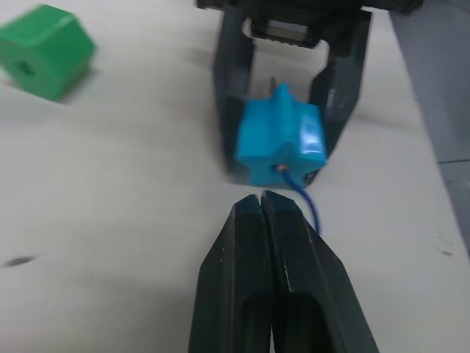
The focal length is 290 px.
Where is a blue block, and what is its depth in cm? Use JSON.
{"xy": [281, 129], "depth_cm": 10.4}
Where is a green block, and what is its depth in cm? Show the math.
Position in the image: (46, 48)
Endpoints: (13, 78), (78, 20)
Apparent size = √((78 - 13)² + (78 - 20)²) = 87 px
Actual size ≈ 4.0 cm
Distance = focal length × actual size / apparent size = 290 × 4.0 / 87 = 13.3 cm
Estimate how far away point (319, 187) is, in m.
0.131
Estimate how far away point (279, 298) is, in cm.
6.0
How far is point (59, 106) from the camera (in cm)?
13.8
